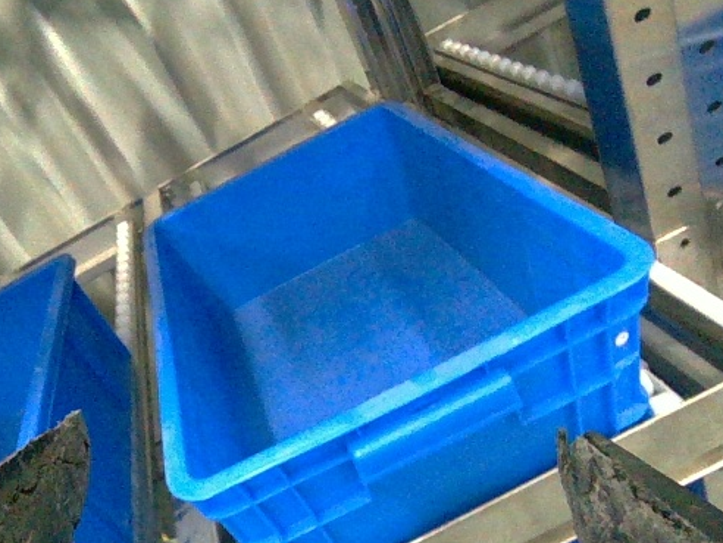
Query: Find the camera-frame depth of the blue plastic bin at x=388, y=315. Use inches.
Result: 26 in
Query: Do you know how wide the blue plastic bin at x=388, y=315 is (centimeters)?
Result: 33 cm
